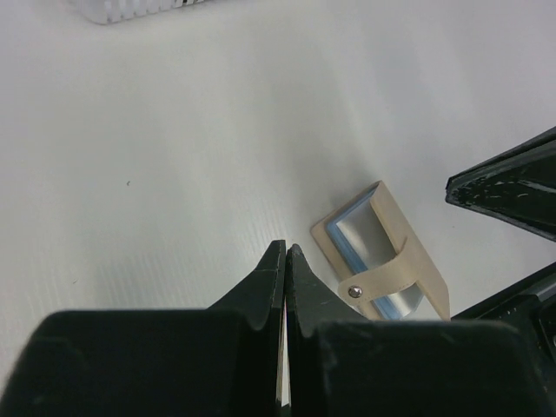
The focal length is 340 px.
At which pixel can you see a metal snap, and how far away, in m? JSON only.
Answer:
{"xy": [355, 293], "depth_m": 0.245}

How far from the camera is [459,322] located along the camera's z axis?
33 millimetres

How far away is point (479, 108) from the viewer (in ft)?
1.248

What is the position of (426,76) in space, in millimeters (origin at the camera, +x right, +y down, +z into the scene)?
(152, -140, 357)

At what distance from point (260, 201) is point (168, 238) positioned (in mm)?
73

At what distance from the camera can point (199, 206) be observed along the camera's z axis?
243 millimetres

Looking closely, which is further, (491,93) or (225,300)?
(491,93)

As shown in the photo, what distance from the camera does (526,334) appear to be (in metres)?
0.339

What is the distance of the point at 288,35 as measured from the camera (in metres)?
0.300

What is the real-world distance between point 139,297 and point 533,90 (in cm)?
51.0

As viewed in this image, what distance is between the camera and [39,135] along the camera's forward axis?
213 mm

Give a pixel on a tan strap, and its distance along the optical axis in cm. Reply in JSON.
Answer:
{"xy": [387, 276], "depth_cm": 23.6}

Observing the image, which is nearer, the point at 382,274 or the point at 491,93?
the point at 382,274

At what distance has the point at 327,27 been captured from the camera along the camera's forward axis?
0.319 meters

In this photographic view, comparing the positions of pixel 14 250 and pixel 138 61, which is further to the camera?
pixel 138 61

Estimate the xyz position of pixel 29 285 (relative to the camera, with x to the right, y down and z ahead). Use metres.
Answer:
(-0.149, 0.045, 0.197)

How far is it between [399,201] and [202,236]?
0.592 feet

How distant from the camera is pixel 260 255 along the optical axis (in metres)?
0.254

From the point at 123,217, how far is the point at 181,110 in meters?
0.089
